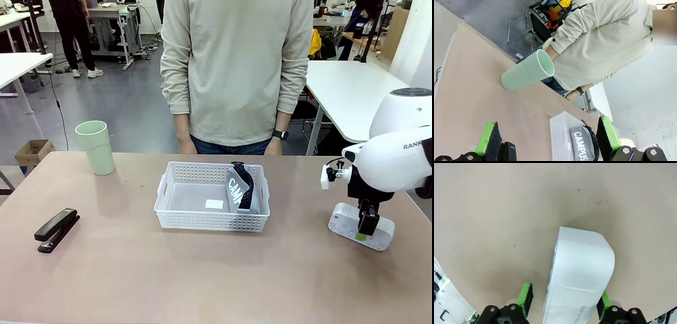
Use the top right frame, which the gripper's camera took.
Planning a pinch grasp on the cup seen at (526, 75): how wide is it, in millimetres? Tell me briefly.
Width-wise, the cup seen at (526, 75) comes in at 74 millimetres.
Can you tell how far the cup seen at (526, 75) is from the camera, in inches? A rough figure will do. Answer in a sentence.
In camera coordinates, the cup seen at (526, 75) has a depth of 21 inches.
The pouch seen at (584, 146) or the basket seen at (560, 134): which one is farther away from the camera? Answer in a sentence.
Comparing the pouch seen at (584, 146) with the basket seen at (560, 134), the object at greater depth is the pouch.
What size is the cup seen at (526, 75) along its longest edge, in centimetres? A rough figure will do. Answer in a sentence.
Physically, the cup seen at (526, 75) is about 17 centimetres in length.
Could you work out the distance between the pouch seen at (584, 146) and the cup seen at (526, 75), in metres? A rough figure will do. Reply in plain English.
Straight-line distance, the pouch seen at (584, 146) to the cup seen at (526, 75): 0.49 metres.
